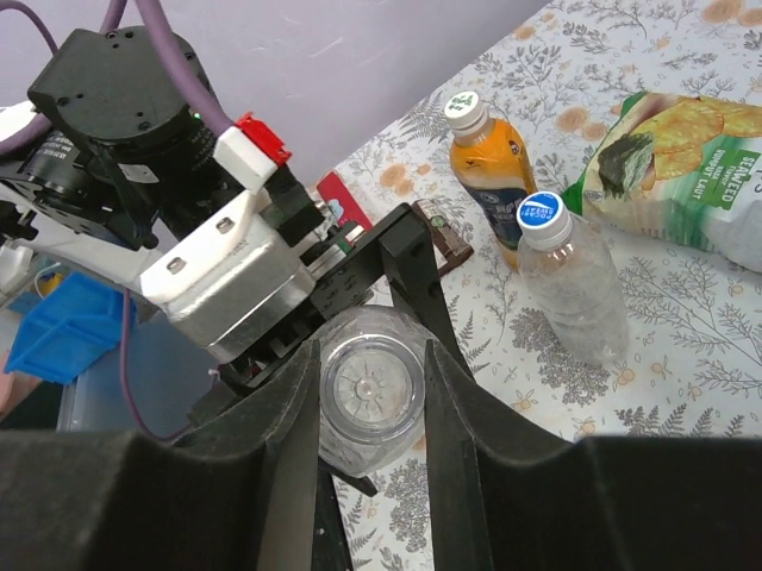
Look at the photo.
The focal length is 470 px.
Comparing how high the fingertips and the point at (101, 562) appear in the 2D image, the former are higher.
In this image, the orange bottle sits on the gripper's right.
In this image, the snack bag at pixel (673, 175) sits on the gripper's right.
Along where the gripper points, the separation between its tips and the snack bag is 23.5 cm.
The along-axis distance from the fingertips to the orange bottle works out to 24.4 cm.
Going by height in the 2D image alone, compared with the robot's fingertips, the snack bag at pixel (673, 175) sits higher.
